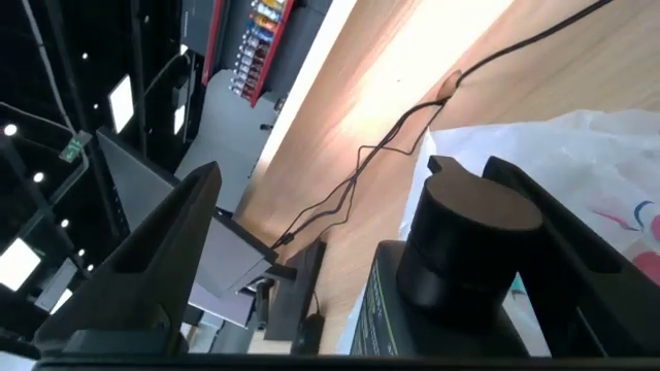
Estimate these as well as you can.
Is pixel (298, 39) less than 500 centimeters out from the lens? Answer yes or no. yes
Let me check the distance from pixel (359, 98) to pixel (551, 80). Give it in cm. 25.9 centimeters
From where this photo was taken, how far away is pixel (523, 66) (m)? 0.295 meters
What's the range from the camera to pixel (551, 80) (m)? 0.264 meters
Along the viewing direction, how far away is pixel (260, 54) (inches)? 77.3 inches
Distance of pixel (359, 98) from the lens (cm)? 48.4 centimeters
